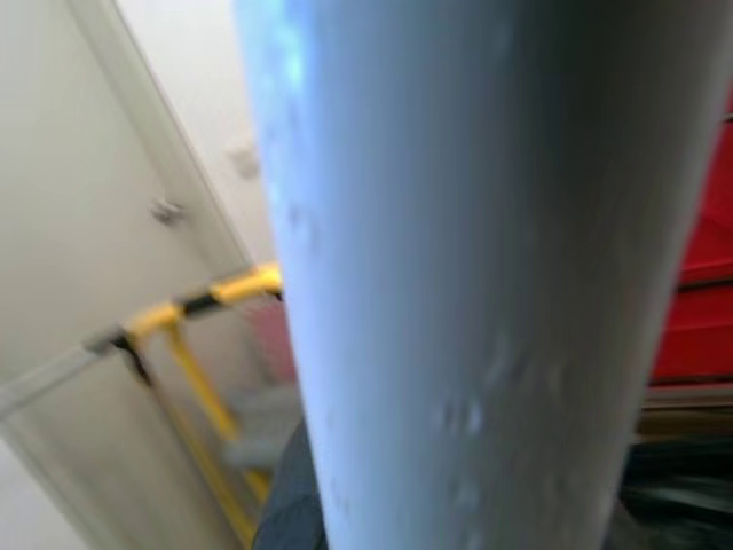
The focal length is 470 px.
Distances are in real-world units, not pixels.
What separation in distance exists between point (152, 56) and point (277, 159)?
1.23 meters

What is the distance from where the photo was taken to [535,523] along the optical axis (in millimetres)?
73

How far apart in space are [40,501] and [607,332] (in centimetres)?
102.0

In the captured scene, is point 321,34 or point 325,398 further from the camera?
point 325,398

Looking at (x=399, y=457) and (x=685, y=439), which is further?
(x=685, y=439)

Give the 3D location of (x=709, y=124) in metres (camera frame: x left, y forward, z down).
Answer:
(-0.040, 0.054, -0.017)

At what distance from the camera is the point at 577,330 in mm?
60

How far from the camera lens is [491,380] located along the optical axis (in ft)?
0.20

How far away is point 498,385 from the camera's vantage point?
62 mm

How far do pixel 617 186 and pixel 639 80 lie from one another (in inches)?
0.43

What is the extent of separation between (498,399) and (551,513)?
0.084ft

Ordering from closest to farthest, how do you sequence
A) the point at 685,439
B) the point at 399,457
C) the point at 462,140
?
1. the point at 462,140
2. the point at 399,457
3. the point at 685,439

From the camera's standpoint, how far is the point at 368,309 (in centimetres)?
6.2

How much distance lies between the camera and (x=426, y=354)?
62mm

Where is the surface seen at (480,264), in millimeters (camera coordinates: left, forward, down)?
(-14, 54, 0)

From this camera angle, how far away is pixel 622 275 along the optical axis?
5.8cm

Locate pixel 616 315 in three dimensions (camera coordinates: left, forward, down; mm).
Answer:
(-34, 61, 7)

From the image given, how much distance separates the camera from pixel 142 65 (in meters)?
1.08

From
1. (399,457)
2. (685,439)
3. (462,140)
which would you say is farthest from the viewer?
(685,439)

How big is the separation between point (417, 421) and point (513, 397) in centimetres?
1.4

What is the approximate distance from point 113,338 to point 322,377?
789 millimetres

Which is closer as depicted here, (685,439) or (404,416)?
(404,416)

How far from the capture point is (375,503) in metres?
0.08
